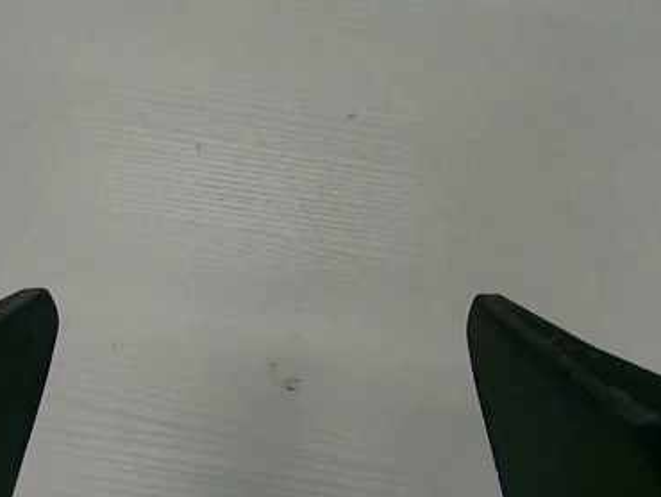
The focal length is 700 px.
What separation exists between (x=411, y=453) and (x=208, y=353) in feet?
0.342

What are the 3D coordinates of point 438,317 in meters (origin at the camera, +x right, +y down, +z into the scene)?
(0.050, 0.032, 0.330)

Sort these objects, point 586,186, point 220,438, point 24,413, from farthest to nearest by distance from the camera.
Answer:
1. point 586,186
2. point 220,438
3. point 24,413

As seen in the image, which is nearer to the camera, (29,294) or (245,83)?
(29,294)

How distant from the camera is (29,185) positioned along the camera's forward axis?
0.317 meters

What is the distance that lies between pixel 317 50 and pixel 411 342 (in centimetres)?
14.5

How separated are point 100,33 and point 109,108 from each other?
3.7 cm

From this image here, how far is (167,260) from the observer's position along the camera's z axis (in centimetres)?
32.1

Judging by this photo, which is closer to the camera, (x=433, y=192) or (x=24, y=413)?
(x=24, y=413)

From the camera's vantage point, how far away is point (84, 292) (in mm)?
317

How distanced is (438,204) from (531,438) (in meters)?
0.224

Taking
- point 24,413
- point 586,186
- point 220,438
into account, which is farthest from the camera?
point 586,186

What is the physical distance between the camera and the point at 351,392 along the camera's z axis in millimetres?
325

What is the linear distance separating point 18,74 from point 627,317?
310 millimetres

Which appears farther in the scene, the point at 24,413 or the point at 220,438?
the point at 220,438

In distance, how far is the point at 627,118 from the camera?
343 mm

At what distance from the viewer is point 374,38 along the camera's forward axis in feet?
1.099

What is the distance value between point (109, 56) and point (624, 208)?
256 millimetres

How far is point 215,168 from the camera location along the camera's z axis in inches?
12.80

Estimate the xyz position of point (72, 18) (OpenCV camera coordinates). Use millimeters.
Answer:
(-124, -110, 323)

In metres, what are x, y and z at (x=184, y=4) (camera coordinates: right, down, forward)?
(-0.070, -0.117, 0.328)

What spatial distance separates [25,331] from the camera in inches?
5.14

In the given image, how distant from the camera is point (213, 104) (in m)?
0.327
